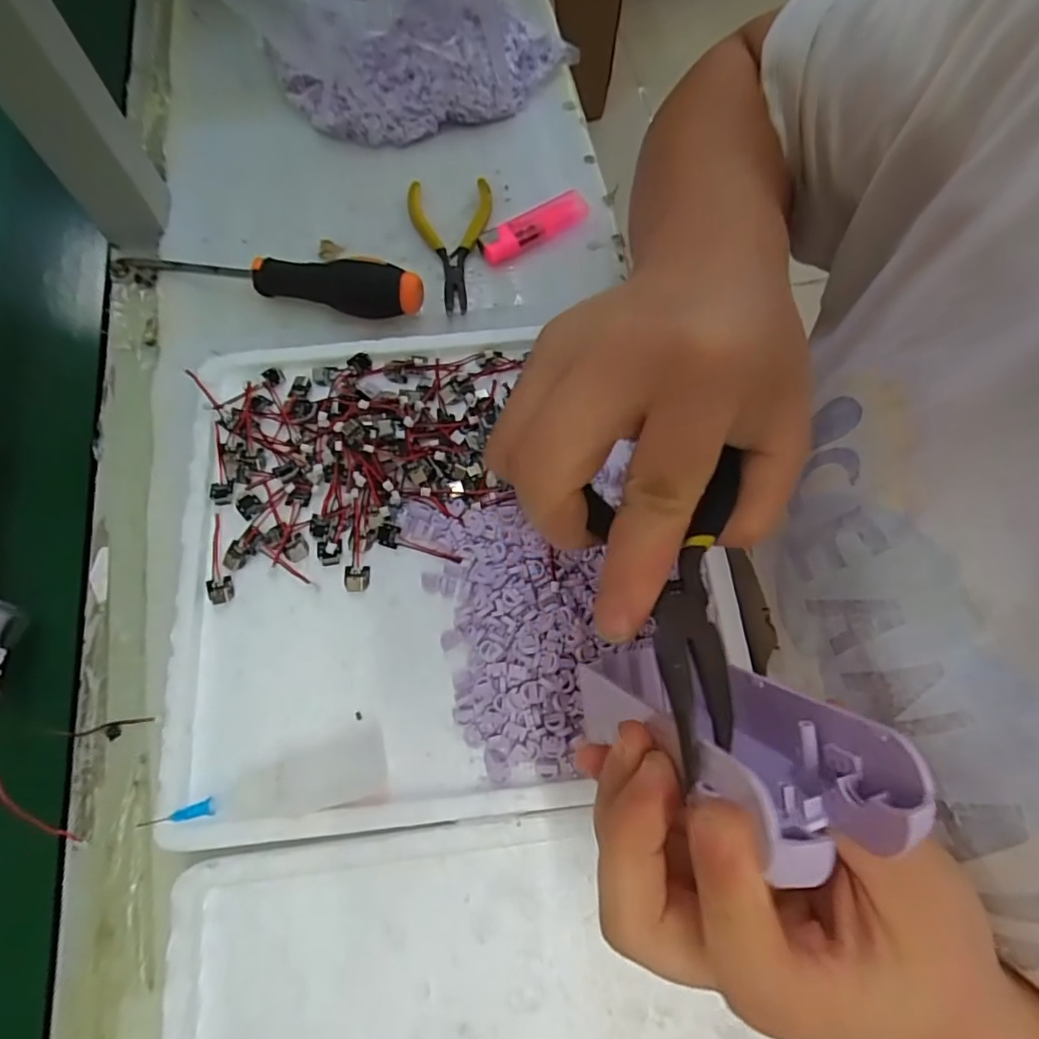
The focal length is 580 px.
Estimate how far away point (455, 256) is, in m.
0.374
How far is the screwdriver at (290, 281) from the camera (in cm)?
35.3
